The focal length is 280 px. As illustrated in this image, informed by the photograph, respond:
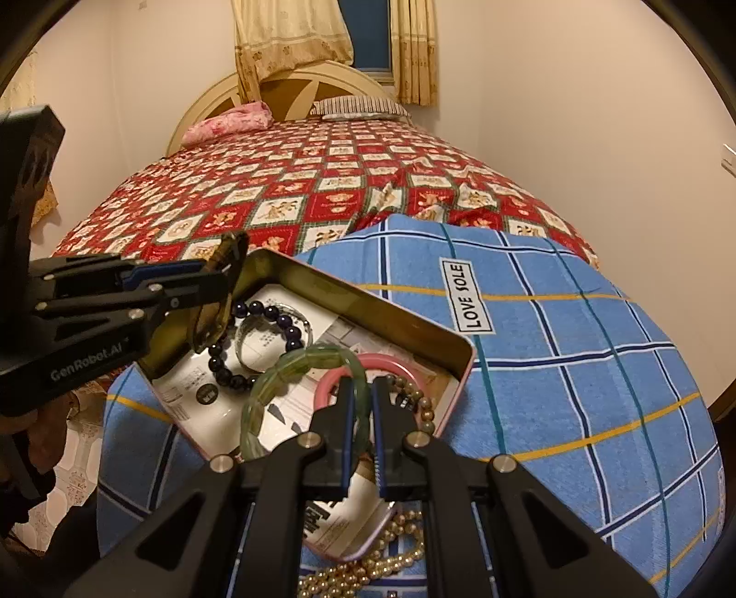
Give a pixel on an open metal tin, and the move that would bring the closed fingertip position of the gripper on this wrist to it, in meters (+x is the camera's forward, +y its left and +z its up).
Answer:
[359,304], offset (0.080, 0.001, 0.044)

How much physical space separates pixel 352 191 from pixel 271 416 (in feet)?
1.26

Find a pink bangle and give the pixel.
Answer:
[329, 384]

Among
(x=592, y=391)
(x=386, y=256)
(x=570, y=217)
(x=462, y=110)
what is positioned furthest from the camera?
(x=462, y=110)

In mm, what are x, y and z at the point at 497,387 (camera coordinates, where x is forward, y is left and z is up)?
(190, -104, -55)

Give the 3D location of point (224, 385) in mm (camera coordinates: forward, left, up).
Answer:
(183, 97, -51)

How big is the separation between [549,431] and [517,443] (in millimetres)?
30

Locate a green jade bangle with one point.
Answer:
(295, 373)

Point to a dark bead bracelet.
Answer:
(258, 341)

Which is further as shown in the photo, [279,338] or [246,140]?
[246,140]

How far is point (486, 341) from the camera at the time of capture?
0.722 ft

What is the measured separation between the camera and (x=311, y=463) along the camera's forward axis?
0.07 m

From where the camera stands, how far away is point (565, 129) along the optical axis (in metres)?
0.95

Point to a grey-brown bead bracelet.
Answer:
(416, 396)

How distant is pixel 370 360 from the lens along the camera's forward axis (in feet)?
0.67

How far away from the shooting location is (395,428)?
0.280ft

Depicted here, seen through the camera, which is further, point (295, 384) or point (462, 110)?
point (462, 110)

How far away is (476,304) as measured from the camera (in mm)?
249

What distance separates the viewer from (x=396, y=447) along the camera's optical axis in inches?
3.06

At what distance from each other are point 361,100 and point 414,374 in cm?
187.3

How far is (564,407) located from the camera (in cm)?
16.8

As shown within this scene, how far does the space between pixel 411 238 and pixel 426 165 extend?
429 mm
